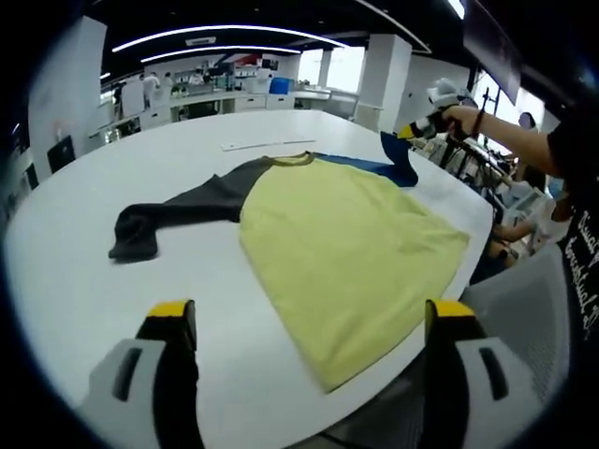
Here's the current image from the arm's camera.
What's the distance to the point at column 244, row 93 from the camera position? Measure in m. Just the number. 2.141
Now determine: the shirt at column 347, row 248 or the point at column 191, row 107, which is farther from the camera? point at column 191, row 107
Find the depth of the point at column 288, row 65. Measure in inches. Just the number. 208.2
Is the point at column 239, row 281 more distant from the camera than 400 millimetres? No
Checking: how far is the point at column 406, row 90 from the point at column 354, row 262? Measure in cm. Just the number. 564.7
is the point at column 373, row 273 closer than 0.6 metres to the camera Yes
